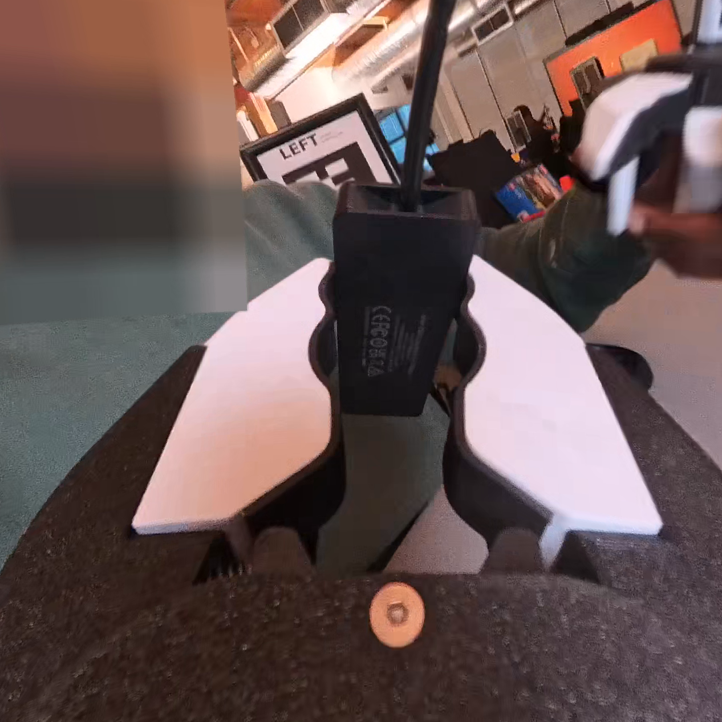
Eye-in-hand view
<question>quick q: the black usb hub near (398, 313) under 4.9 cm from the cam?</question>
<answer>No</answer>
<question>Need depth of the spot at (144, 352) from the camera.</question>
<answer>28.8 cm</answer>
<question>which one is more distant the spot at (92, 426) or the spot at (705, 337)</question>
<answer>The spot at (705, 337)</answer>
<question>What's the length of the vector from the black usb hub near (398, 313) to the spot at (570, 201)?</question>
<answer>26.7 cm</answer>
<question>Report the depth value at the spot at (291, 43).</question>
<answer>387.5 cm</answer>
